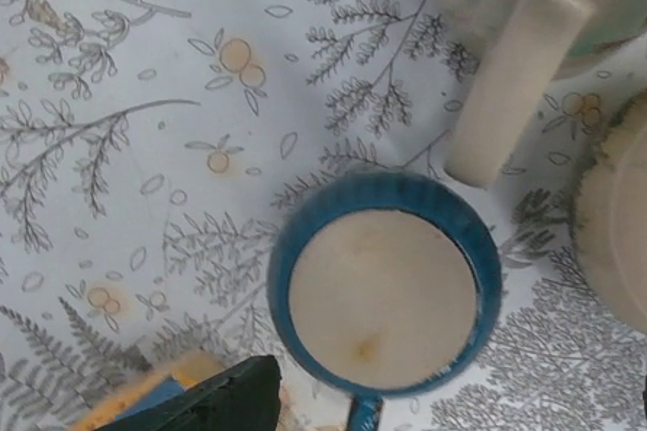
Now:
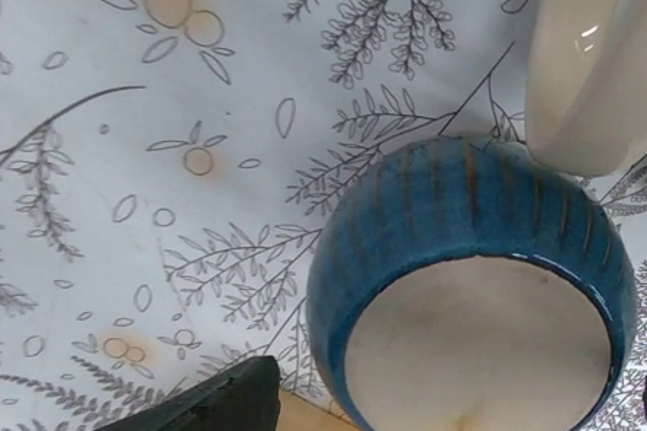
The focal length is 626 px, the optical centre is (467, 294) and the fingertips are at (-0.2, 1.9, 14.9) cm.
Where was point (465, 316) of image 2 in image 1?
[381, 255]
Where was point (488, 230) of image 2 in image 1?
[407, 199]
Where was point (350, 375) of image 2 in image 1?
[292, 289]
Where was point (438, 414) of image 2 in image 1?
[348, 336]
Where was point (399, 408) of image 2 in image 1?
[321, 326]
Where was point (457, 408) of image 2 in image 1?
[362, 334]
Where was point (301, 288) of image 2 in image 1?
[262, 275]
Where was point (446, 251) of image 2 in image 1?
[378, 204]
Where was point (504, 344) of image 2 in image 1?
[404, 283]
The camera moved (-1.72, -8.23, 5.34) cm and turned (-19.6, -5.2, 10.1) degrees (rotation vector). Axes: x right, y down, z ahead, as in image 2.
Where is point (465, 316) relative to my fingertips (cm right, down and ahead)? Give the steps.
Match in image 1: (381, 255)
Lens distortion: small
With the camera's turn undone = (381, 255) rotated by (19.6, 5.2, -10.1) degrees = (408, 41)
Parallax in y = 41 - 316 = -275 px
Pixels from centre = 41 - 294 = -253 px
Depth = (focal length × move down - pixels from centre × move ahead) / parallax = (626 × (-8.23) - (-253) × 5.34) / (-275) = (-5151.98 - (-1351.02)) / (-275) = -3800.96 / (-275) = 13.8 cm
Right of the camera = (x - centre x) × depth / focal length = (465 - 467) × 13.8 / 626 = 0.0 cm
Down from the camera = (y - centre y) × depth / focal length = (316 - 294) × 13.8 / 626 = 0.5 cm
Offset = (right, down, depth) - fingertips = (0.0, 0.5, 13.8) - (-0.2, 1.9, 14.9) = (0.2, -1.4, -1.1) cm
Would the fingertips close on that exact spot? maybe
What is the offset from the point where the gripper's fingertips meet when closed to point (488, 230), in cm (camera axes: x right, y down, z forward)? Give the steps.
Match in image 1: (407, 199)
Lens distortion: small
With the camera's turn undone = (407, 199) rotated by (19.6, 5.2, -10.1) degrees = (423, -31)
Parallax in y = -31 - 230 = -261 px
Pixels from centre = -31 - 294 = -325 px
Depth = (focal length × move down - pixels from centre × move ahead) / parallax = (626 × (-8.23) - (-325) × 5.34) / (-261) = (-5151.98 - (-1735.5)) / (-261) = -3416.48 / (-261) = 13.1 cm
Right of the camera = (x - centre x) × depth / focal length = (488 - 467) × 13.1 / 626 = 0.4 cm
Down from the camera = (y - centre y) × depth / focal length = (230 - 294) × 13.1 / 626 = -1.3 cm
Offset = (right, down, depth) - fingertips = (0.4, -1.3, 13.1) - (-0.2, 1.9, 14.9) = (0.6, -3.2, -1.8) cm
Would the fingertips close on that exact spot? no
